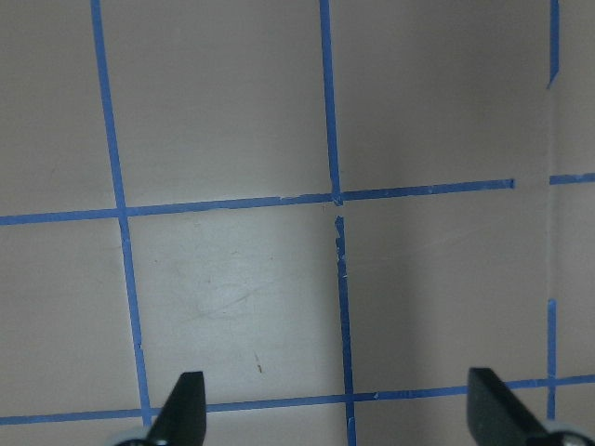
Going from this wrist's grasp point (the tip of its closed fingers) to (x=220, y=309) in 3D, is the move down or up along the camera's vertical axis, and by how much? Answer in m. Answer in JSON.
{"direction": "down", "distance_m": 0.040}

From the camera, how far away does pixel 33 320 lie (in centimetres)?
49.3

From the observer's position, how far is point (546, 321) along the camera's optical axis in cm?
50.0

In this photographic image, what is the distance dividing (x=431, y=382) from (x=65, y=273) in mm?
441

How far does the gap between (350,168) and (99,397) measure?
396mm

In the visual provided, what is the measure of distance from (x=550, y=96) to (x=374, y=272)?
0.271m

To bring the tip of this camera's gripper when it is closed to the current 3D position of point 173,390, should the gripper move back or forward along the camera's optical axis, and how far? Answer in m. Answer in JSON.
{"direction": "back", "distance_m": 0.028}

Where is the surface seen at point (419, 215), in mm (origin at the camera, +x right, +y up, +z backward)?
(134, 11, -482)

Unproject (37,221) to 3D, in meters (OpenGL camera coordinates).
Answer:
(-0.291, 0.004, -0.478)

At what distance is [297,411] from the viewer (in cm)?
51.2

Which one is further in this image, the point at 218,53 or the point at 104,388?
the point at 104,388

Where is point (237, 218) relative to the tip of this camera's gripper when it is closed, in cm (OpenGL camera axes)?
(-8.2, 6.4, -32.0)

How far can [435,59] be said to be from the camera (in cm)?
45.9

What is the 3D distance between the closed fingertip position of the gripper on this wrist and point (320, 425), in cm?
39.9

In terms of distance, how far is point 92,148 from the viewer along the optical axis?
1.535 feet

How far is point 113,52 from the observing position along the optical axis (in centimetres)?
45.4

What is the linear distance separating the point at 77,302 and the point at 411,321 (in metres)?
0.383

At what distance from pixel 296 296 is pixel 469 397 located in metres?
0.356

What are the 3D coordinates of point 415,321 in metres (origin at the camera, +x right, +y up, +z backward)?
(0.133, -0.113, -0.499)

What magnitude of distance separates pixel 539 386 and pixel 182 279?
43.8cm

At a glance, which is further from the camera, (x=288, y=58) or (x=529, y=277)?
(x=529, y=277)

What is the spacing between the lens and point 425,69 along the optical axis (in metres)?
0.461

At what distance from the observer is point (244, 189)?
0.476 metres

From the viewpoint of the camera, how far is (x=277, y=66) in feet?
1.505
